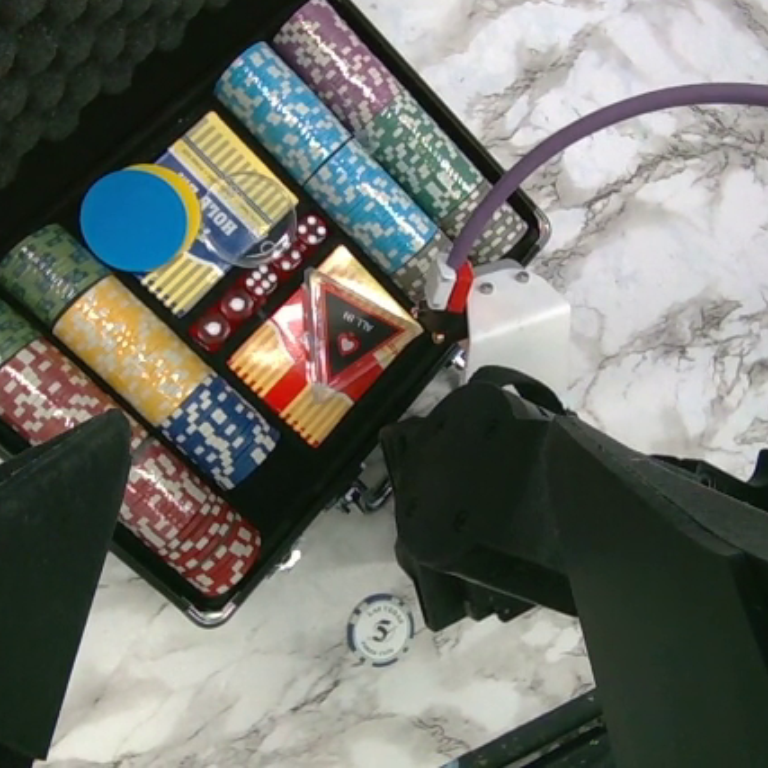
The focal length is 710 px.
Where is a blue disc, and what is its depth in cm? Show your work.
Position in the image: (135, 214)
Endpoints: (80, 211), (189, 228)
Apparent size = √((189 − 80)² + (228 − 211)²) = 110 px
Physical size ≈ 5.1 cm
Distance = focal length × physical size ÷ apparent size = 710 × 5.1 ÷ 110 = 32.9 cm
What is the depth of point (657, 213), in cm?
49.7
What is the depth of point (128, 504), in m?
0.323
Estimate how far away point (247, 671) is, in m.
0.378
